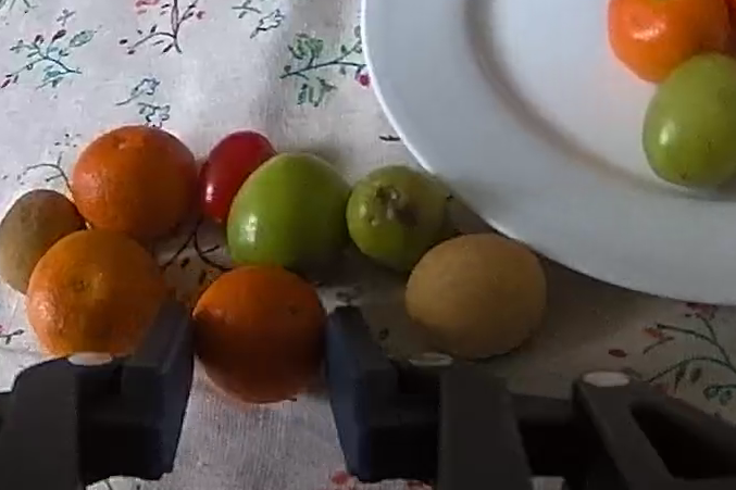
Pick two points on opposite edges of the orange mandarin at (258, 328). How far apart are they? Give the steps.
Actual size ≈ 2.5 cm
Edge pixels: (258, 265), (258, 403)
Size in pixels = 403 - 265 = 138 px
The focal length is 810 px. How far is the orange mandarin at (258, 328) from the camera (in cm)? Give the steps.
Distance = focal length × actual size / size in pixels = 810 × 2.5 / 138 = 14.7 cm
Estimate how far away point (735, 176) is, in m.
0.168
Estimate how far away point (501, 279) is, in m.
0.158
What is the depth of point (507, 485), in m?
0.069
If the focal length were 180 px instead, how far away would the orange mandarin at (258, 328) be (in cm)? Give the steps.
Distance = focal length × actual size / size in pixels = 180 × 2.5 / 138 = 3.3 cm
